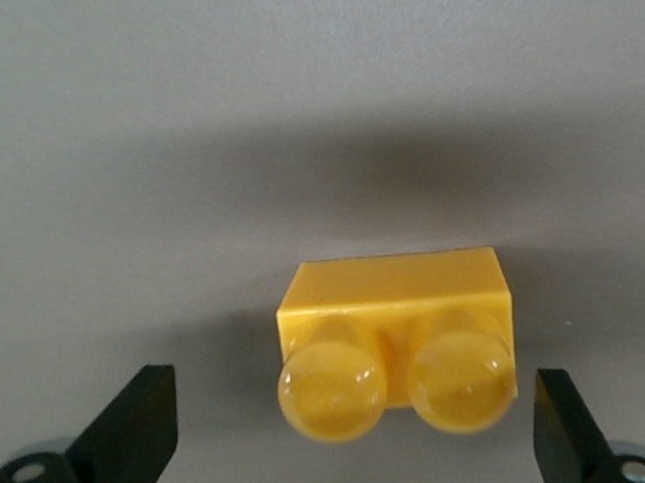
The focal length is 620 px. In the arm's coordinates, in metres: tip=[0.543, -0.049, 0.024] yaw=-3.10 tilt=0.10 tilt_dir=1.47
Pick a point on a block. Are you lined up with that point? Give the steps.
Block: at (393, 330)
Going straight down, the gripper lands at: (357, 383)
Gap right in the picture ≈ 0.011 m
Gap up in the picture ≈ 0.014 m
Picture right, in the arm's axes = (cos(yaw), sin(yaw)) = (cos(-3.10), sin(-3.10)) = (-0.999, -0.042)
Picture up, in the arm's axes = (-sin(yaw), cos(yaw)) = (0.042, -0.999)
Move = gap right × picture right + gap up × picture up = 0.011 × (-0.999, -0.042) + 0.014 × (0.042, -0.999) = (-0.010, -0.014) m
Goal = tip + move = (0.543, -0.049) + (-0.010, -0.014) = (0.533, -0.063) m
Length of the move = √((-0.010)² + (-0.014)²) = 0.017 m
Lined up (within 0.02 m)? 0.017 < 0.02, so yes
